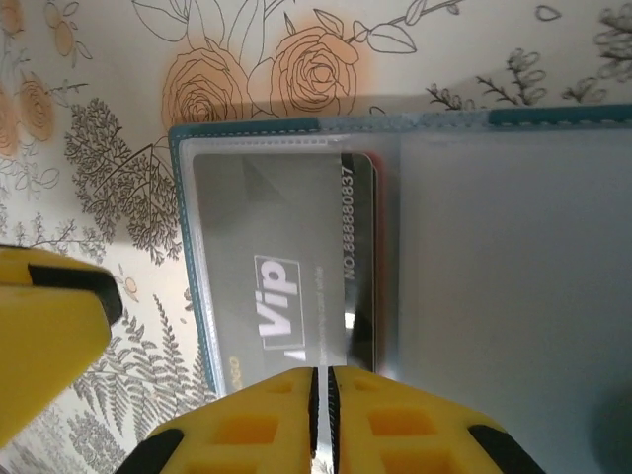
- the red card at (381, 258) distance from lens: 90 millimeters.
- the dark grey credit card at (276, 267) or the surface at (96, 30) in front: The dark grey credit card at (276, 267).
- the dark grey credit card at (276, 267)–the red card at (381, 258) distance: 31 millimeters.
